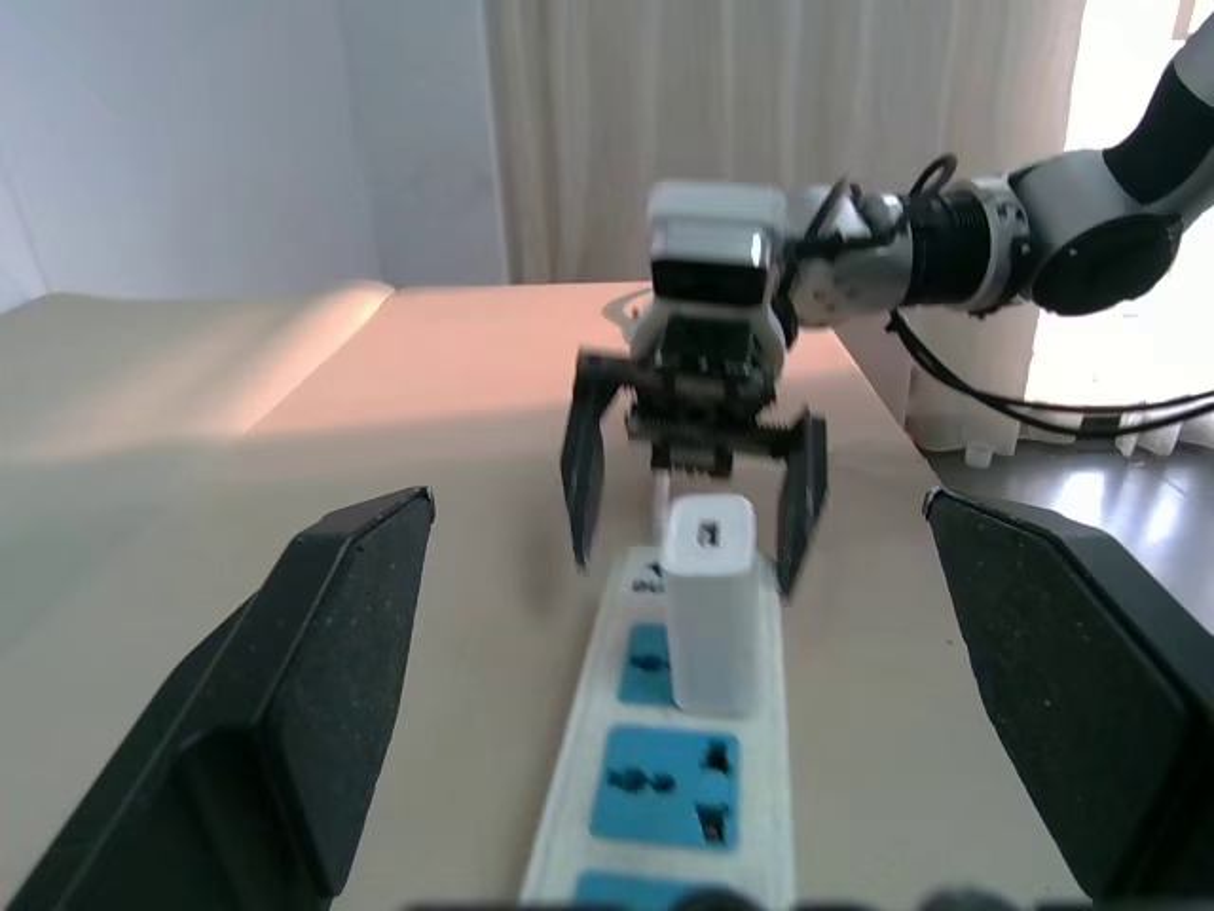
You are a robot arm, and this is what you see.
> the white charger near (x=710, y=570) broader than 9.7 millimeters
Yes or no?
yes
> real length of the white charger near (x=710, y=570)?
60 millimeters
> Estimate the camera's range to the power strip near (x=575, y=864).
171 millimeters
